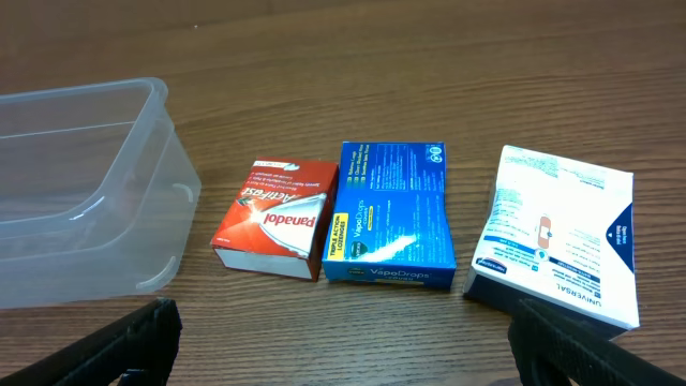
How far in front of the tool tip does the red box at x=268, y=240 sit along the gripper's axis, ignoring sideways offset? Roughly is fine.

12 cm

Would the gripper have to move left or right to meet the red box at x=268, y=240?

left

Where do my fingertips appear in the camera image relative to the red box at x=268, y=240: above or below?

below

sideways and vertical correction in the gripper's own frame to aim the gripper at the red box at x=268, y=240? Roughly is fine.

left 5 cm, down 5 cm

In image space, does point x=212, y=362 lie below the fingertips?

yes

